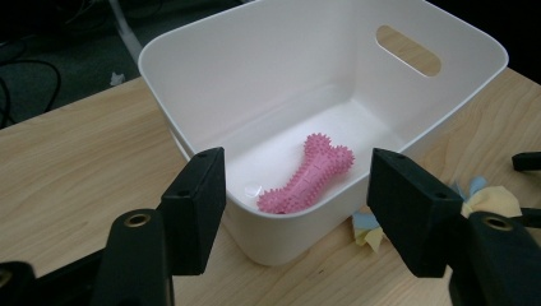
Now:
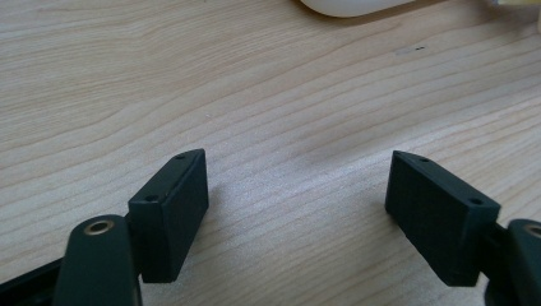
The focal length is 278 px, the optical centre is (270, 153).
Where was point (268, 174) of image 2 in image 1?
out of view
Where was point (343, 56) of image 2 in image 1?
[279, 289]
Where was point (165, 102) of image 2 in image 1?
out of view
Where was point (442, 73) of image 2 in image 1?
[333, 290]
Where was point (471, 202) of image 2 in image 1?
on the gripper
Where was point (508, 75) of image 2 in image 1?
[367, 284]
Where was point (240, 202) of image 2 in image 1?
out of view
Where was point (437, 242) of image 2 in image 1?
on the gripper
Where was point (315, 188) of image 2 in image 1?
out of view
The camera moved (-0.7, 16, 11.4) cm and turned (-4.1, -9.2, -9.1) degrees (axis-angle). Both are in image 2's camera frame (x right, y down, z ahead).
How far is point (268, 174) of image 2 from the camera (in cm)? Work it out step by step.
In image 1: out of view, so can't triangulate
Depth by eye ≈ 11.3 cm
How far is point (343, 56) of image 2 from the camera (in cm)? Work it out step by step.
In image 1: (279, 289)
Lens distortion: small
Without the rotation = (279, 289) rotated by (4.1, 9.2, 9.1) degrees = (303, 270)
Parallax in y = 270 - 56 = 214 px
Pixels from centre = 270 - 153 = 117 px
Depth = (focal length × move down - pixels from centre × move ahead) / parallax = (278 × 16 - 117 × 11.4) / 214 = (4448 - 1333.8) / 214 = 3114.2 / 214 = 14.6 cm
